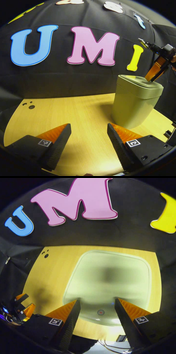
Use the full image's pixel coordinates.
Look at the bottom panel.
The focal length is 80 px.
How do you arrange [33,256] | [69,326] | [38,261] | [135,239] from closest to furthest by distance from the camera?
[69,326]
[135,239]
[38,261]
[33,256]

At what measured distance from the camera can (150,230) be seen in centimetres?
24.4

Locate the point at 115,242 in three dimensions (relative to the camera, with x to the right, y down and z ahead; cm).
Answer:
(17.0, -17.1, 46.3)

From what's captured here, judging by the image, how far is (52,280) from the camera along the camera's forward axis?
535mm

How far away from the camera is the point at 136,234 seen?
1.048 feet

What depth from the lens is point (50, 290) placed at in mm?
493

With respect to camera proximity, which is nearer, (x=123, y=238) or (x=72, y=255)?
(x=123, y=238)

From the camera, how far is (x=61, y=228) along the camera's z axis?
0.391 meters

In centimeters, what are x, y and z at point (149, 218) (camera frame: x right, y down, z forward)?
(24.2, -22.6, 18.5)

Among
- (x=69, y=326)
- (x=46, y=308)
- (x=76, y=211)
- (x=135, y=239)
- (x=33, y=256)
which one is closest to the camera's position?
(x=69, y=326)

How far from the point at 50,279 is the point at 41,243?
1.333ft

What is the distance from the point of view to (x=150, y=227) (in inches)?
8.94

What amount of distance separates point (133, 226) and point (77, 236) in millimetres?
339

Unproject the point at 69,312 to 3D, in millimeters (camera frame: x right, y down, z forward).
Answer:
(-30, 78, 98)

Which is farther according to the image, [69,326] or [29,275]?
[29,275]

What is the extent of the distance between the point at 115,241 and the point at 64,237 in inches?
13.67

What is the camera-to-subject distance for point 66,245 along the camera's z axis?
67.1 centimetres

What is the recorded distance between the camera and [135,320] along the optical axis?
2.16 inches

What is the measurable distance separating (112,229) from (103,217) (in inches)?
3.91

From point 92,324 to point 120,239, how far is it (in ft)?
1.884

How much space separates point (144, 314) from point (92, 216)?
14.93 inches

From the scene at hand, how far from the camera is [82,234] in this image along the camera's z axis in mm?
435
